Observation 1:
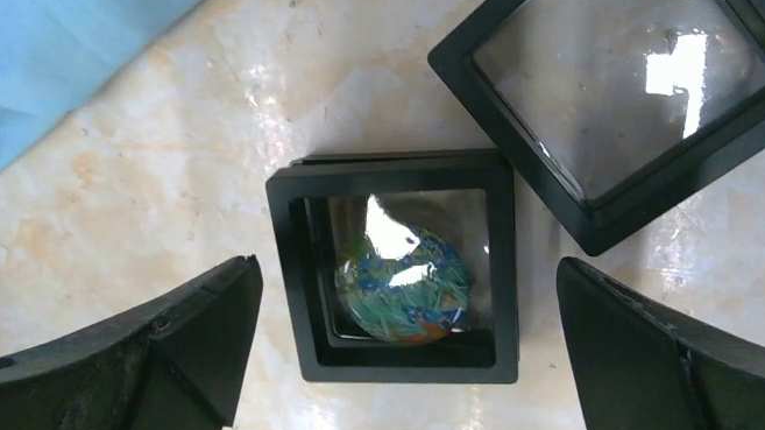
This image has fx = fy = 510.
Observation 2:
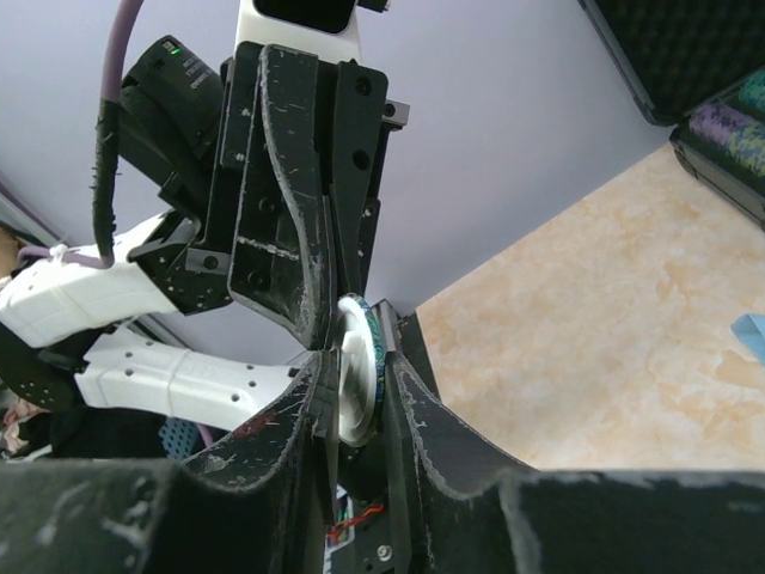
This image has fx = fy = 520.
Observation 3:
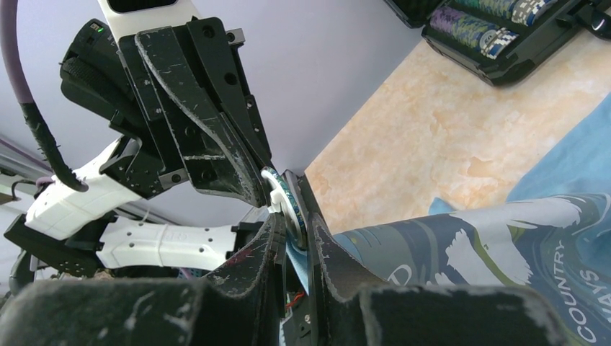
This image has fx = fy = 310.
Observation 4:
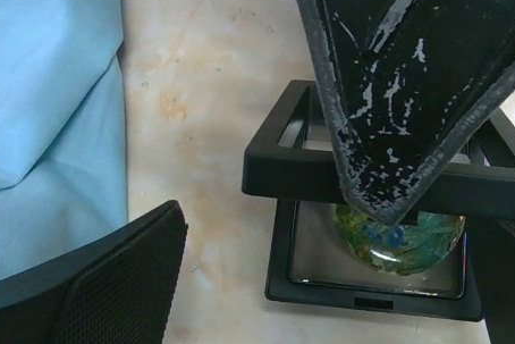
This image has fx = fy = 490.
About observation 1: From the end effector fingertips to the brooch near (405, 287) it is 0.008m.
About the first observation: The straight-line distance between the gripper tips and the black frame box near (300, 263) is 0.035m.
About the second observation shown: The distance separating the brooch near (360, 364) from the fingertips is 0.013m.
